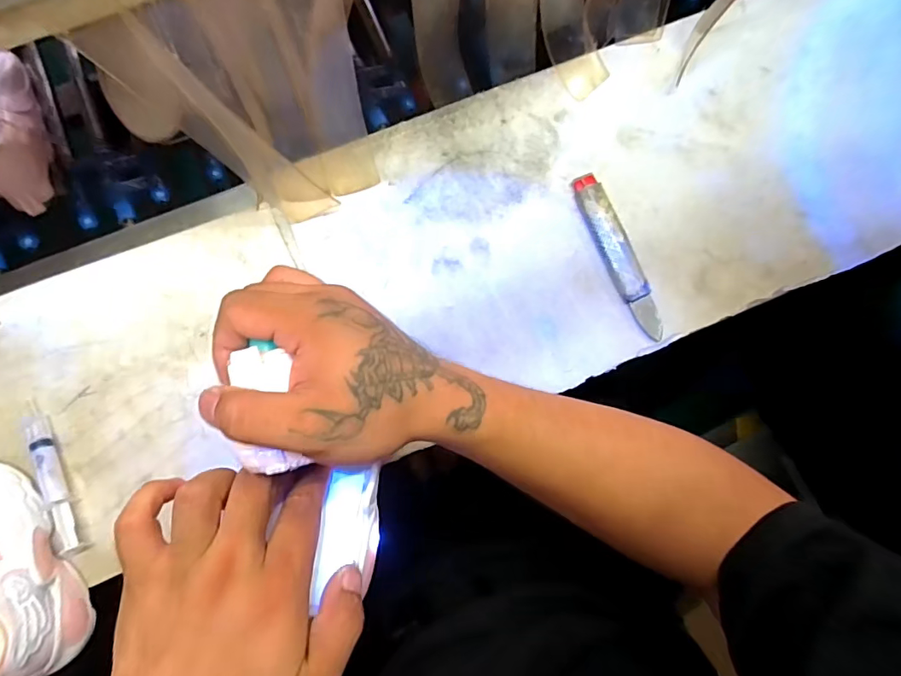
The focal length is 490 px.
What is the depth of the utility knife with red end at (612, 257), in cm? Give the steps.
Endpoints: (580, 177), (659, 342)
True size ≈ 17.1 cm
Size in the image = sqrt((659 - 580)^2 + (342 - 177)^2) = 183 px
Distance from the camera = focal length * true size / size in the image = 490 * 17.1 / 183 = 45.8 cm
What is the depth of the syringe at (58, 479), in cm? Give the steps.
Endpoints: (30, 405), (73, 554)
True size ≈ 13.1 cm
Size in the image = sqrt((73 - 30)^2 + (554 - 405)^2) = 155 px
Distance from the camera = focal length * true size / size in the image = 490 * 13.1 / 155 = 41.4 cm
